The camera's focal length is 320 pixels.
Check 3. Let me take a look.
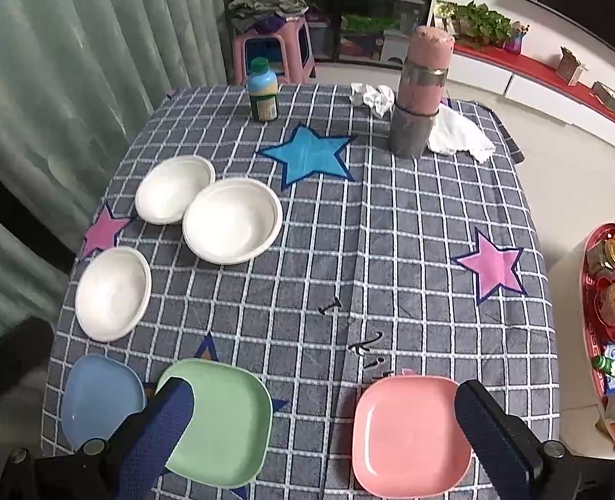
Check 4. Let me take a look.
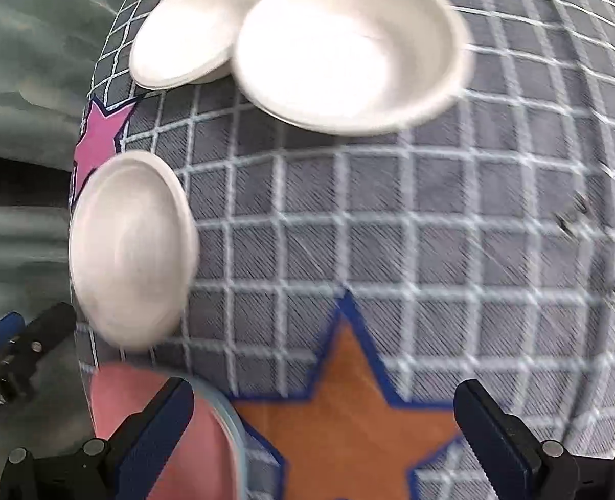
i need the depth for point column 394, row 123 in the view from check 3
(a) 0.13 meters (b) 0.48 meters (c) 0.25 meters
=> b
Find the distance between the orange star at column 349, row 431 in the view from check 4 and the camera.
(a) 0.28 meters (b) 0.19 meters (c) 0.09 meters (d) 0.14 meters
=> b
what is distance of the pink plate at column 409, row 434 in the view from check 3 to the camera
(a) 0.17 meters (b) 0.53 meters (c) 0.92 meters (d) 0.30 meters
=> d
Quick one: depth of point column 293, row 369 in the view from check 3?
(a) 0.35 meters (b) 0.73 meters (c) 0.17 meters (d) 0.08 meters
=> a
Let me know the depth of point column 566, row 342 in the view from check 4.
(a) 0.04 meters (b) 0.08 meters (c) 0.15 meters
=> c
